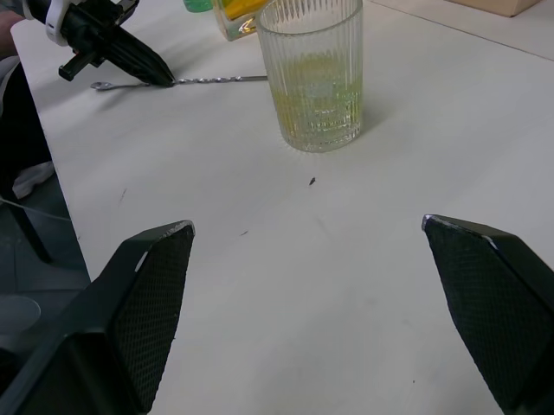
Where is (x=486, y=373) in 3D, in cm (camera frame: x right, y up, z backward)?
(4.8, -3.8, -7.6)

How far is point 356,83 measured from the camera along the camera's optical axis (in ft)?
0.781

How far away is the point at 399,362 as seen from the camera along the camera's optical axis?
0.164m

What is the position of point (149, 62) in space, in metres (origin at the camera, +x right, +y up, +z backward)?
(-0.132, 0.148, -0.352)

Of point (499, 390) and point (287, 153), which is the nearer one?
point (499, 390)

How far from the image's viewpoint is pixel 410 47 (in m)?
0.328

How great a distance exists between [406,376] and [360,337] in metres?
0.027

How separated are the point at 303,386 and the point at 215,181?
0.157 m

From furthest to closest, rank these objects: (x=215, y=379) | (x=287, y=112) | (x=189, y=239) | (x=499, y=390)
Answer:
(x=287, y=112) → (x=215, y=379) → (x=189, y=239) → (x=499, y=390)

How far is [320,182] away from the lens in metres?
0.245

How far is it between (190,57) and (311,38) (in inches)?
9.75

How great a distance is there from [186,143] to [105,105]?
0.136 metres

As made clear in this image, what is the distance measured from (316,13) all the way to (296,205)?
0.139m

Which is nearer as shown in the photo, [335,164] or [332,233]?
[332,233]

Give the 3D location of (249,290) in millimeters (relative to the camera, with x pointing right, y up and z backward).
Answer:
(-16, -51, -202)

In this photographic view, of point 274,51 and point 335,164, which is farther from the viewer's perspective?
point 335,164

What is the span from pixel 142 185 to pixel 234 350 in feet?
0.522

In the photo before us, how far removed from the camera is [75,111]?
14.49 inches

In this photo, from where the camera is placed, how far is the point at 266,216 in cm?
23.5

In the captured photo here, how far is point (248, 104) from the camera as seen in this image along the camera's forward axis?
1.053ft

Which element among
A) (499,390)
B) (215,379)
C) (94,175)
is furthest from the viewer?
(94,175)

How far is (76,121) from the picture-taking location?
35.5cm

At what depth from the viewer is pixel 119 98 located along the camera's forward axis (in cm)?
37.1
